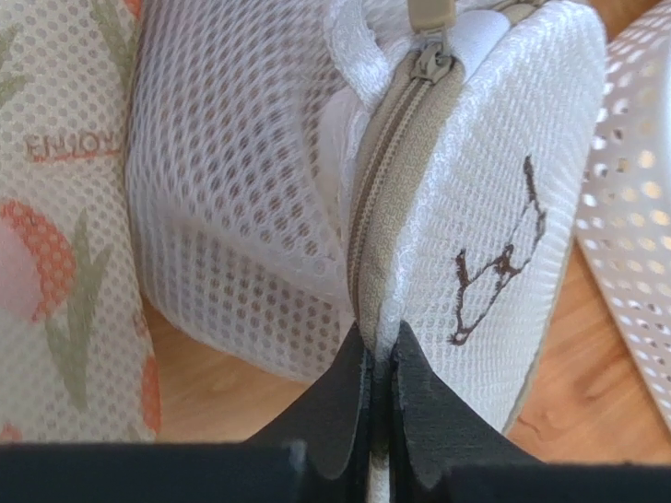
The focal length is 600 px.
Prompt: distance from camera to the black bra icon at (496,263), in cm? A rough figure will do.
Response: 15

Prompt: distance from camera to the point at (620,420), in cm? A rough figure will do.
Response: 30

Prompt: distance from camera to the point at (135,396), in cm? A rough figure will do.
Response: 17

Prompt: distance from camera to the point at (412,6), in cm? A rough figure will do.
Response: 12

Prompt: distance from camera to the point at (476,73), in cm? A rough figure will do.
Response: 12

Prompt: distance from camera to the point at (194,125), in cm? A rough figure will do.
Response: 15

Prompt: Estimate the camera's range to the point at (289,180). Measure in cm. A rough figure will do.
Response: 13

